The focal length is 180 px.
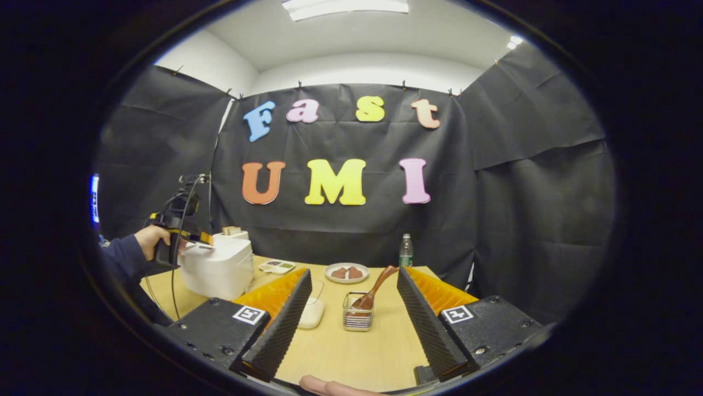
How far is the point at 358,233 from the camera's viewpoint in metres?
0.939

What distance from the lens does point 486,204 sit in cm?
79.4

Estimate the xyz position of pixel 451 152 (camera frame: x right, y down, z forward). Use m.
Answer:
(0.611, -0.338, 0.929)

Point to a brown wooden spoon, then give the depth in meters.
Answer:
(375, 287), 0.372 meters

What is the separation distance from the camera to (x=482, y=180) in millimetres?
830

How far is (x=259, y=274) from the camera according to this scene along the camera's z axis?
2.068 ft

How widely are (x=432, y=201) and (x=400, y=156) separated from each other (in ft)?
1.148

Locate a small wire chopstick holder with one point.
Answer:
(357, 317)

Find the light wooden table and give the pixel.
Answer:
(351, 352)

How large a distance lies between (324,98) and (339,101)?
0.123 metres

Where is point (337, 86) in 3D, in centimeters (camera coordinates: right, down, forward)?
(-11.6, -96.8, 103.8)

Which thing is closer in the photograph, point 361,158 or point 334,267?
point 334,267

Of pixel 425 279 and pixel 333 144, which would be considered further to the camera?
pixel 333 144

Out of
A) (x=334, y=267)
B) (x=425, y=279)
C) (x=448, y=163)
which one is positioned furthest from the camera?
(x=448, y=163)

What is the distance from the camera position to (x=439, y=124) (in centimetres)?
95.6

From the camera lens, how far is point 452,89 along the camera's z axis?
1039mm

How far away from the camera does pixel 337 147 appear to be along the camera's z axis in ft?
3.307

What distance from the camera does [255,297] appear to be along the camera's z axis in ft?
0.271

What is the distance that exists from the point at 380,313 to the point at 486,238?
79.7 cm

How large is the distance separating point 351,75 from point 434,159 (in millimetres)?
1123
